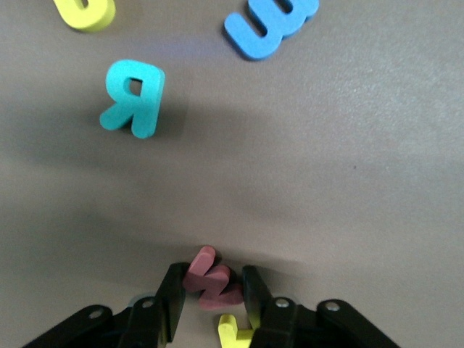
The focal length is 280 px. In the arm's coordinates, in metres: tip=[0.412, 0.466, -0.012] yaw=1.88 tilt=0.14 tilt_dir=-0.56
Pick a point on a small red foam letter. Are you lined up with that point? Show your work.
Small red foam letter: pixel (211, 282)
Going straight down, the gripper lands at: (215, 277)
Error right in the picture: about 0.002 m
Error up in the picture: about 0.009 m
Picture right, in the arm's axes = (cos(yaw), sin(yaw)) = (cos(1.88), sin(1.88)) = (-0.304, 0.953)
Picture up, in the arm's axes = (-sin(yaw), cos(yaw)) = (-0.953, -0.304)
Move = error right * picture right + error up * picture up = 0.002 * (-0.304, 0.953) + 0.009 * (-0.953, -0.304) = (-0.009, -0.001) m
Target = tip + move = (0.412, 0.466) + (-0.009, -0.001) = (0.403, 0.465) m
Distance to move = sqrt((-0.009)^2 + (-0.001)^2) = 0.009 m
Lined up (within 0.02 m)? 0.009 < 0.02, so yes
